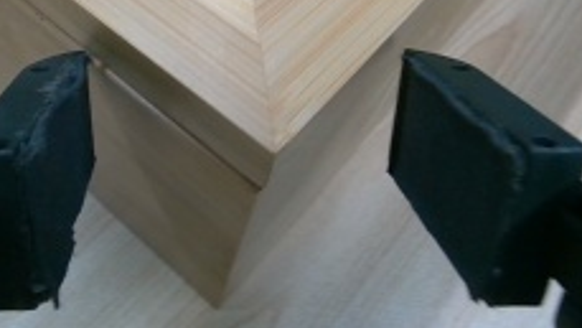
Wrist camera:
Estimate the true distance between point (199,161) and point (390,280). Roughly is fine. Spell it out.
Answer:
Ninety-three millimetres
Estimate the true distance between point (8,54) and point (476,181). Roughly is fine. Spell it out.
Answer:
One hundred one millimetres
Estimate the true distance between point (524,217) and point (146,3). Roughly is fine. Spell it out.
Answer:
Fifty-eight millimetres
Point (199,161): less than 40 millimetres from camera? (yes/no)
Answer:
No
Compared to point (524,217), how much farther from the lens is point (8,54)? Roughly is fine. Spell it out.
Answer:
Forty-four millimetres
